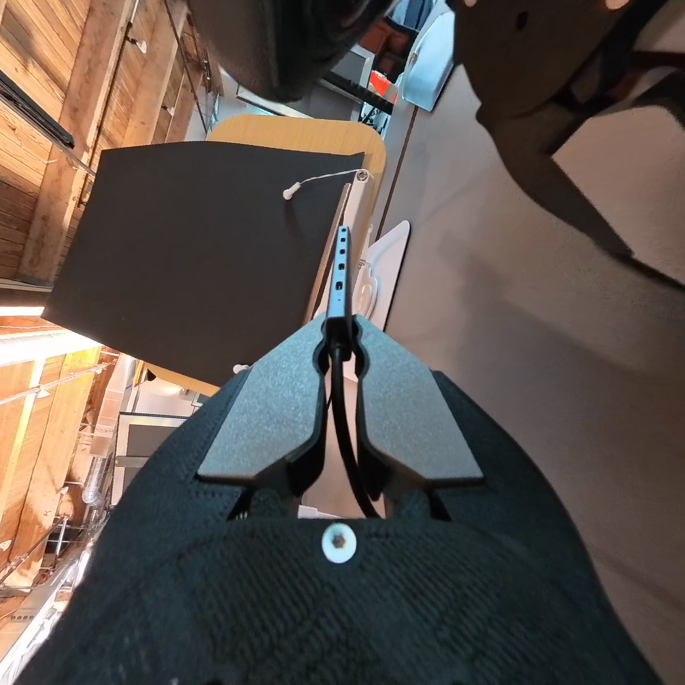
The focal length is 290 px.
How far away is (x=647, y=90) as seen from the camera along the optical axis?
7.8cm

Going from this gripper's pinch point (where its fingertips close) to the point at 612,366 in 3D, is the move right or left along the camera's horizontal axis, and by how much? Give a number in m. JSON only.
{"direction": "right", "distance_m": 0.119}

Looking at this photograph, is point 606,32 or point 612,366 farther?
point 612,366

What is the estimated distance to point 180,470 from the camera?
65mm

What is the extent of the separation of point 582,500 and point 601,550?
0.017 meters

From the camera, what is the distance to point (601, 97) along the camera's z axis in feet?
0.272

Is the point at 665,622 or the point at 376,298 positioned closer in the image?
the point at 665,622

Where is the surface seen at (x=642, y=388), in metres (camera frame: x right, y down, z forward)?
(0.120, 0.018, 0.115)

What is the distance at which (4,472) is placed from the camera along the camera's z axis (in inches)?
125.63

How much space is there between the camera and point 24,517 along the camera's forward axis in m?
4.184

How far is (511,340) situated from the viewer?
0.590 ft

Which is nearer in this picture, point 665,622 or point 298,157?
point 665,622

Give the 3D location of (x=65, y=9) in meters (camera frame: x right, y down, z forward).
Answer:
(-2.741, -3.299, 2.844)

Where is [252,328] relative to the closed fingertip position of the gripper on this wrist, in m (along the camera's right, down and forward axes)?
(-0.100, -0.002, 0.166)

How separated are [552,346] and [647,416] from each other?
5.1 cm

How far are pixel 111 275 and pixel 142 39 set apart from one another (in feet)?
19.769

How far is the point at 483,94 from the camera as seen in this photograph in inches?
3.89

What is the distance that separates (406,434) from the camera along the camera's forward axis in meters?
0.074

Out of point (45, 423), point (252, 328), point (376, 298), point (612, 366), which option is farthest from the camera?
point (45, 423)

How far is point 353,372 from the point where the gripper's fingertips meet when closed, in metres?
0.251

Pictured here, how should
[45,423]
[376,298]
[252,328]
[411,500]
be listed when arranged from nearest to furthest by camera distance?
[411,500] < [252,328] < [376,298] < [45,423]

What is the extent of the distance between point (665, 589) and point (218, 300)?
0.371 m

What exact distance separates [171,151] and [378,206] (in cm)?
33.3

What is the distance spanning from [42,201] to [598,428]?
478.4 cm

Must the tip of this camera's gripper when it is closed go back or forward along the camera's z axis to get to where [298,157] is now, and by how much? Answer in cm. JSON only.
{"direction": "forward", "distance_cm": 17.9}

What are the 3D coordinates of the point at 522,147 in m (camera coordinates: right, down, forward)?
(0.063, -0.068, 0.100)

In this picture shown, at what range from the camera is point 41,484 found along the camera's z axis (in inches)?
169.19
